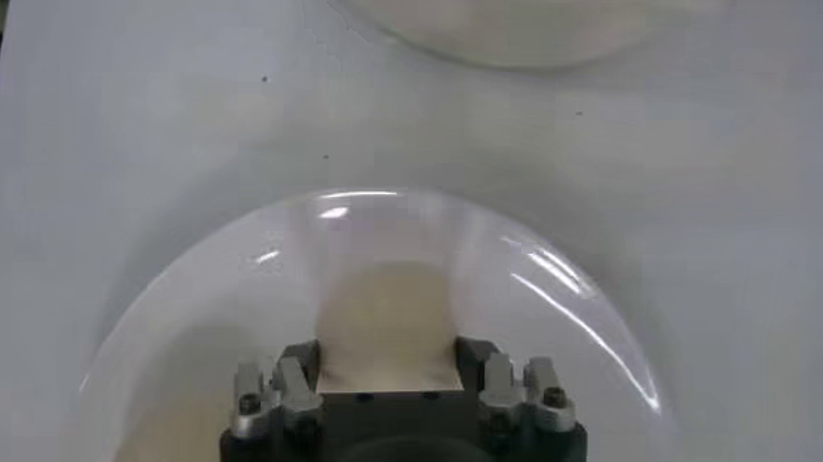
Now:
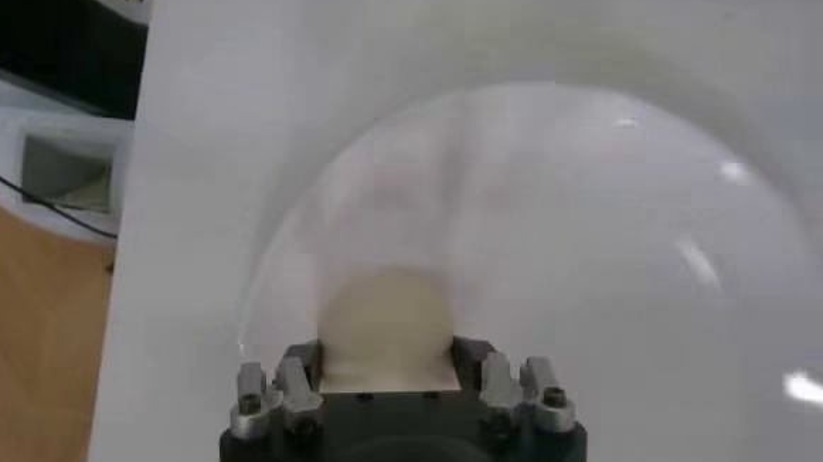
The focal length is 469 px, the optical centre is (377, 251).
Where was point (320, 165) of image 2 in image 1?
[168, 260]
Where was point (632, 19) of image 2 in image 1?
[484, 111]
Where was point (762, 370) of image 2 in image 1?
out of view
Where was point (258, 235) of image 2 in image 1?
[102, 335]
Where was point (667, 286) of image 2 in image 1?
hidden
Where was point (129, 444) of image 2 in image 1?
out of view
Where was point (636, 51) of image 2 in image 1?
[488, 144]
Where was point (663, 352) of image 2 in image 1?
hidden
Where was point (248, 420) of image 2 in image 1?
on the gripper
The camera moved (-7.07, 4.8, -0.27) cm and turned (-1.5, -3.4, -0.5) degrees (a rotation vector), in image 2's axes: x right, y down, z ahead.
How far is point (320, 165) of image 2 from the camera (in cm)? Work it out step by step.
In image 1: (168, 260)
Lens distortion: small
Corrected for the turn = (168, 260) rotated by (1.5, 3.4, 0.5) degrees = (201, 246)
Disparity in x = 201 - 320 = -119 px
Pixels from centre = 201 - 377 = -176 px
Depth = (focal length * move right - pixels from centre * move ahead) / disparity = (469 * (-7.07) - (-176) * (-0.27)) / (-119) = (-3315.83 - 47.52) / (-119) = -3363.35 / (-119) = 28.3 cm
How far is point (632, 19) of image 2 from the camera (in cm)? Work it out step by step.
In image 1: (484, 111)
Lens distortion: small
Corrected for the turn = (484, 111) rotated by (1.5, 3.4, 0.5) degrees = (516, 96)
Disparity in x = 516 - 632 = -116 px
Pixels from centre = 516 - 377 = 139 px
Depth = (focal length * move right - pixels from centre * move ahead) / disparity = (469 * (-7.07) - 139 * (-0.27)) / (-116) = (-3315.83 - (-37.53)) / (-116) = -3278.3 / (-116) = 28.3 cm
